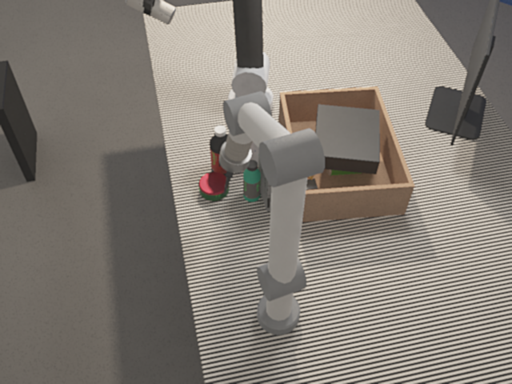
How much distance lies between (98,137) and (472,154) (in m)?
1.790

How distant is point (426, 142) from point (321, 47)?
55.9cm

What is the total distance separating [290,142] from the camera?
2.894 ft

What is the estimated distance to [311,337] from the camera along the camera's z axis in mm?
1297

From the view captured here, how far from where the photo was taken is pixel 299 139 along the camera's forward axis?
886 millimetres

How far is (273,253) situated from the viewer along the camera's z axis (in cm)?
109.0

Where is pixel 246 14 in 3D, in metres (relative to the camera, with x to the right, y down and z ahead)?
(-0.027, -0.484, 1.516)

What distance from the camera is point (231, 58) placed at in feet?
6.467

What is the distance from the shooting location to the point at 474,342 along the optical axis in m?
1.293

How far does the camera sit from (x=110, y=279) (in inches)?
87.81

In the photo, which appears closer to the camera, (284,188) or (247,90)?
(284,188)

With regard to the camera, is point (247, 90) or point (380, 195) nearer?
point (380, 195)

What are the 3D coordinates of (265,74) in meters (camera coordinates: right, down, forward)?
(0.028, -0.356, 1.681)

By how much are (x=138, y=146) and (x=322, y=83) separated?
115.5 cm

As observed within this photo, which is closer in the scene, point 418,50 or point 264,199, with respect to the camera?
point 264,199

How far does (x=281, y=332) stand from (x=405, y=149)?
725 mm

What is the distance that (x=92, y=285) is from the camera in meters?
2.213
